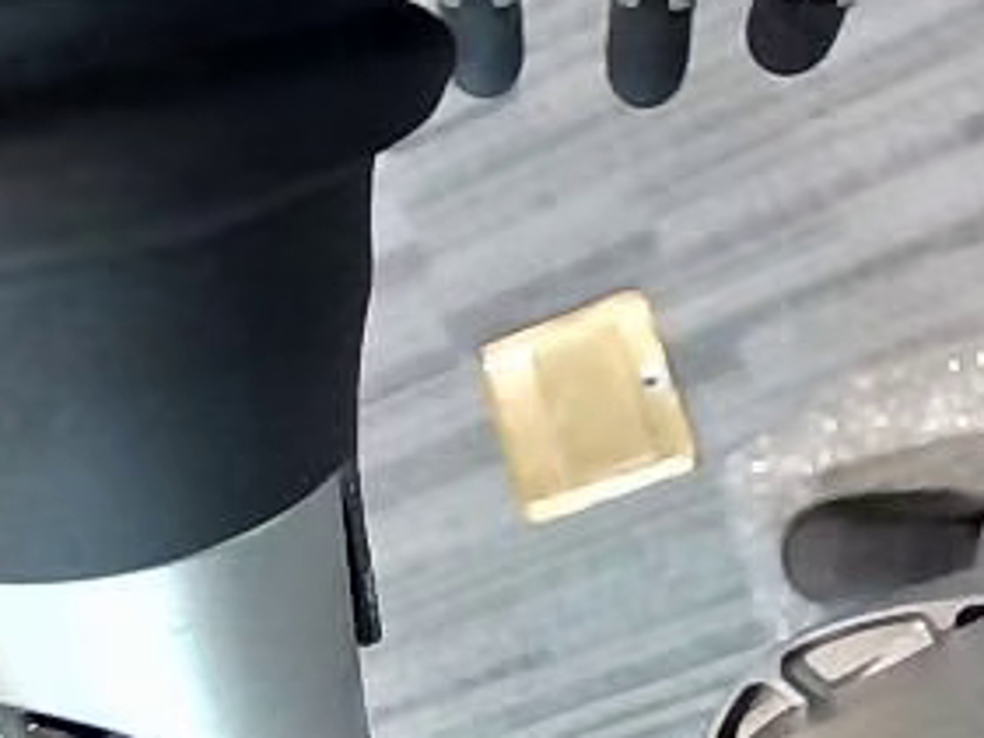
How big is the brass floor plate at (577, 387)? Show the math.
Actual span ≈ 11.5 cm
Edges: (555, 320), (614, 499)
Span in the image = √((614 - 555)² + (499 - 320)²) = 188 px
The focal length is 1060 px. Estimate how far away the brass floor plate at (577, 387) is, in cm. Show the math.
Distance from the camera = focal length · actual span / span in the image = 1060 · 11.5 / 188 = 64.8 cm
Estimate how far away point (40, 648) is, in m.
0.076
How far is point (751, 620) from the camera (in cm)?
59.4
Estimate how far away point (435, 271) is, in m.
0.687
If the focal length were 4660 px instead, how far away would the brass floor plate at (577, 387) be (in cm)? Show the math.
Distance from the camera = focal length · actual span / span in the image = 4660 · 11.5 / 188 = 285.1 cm
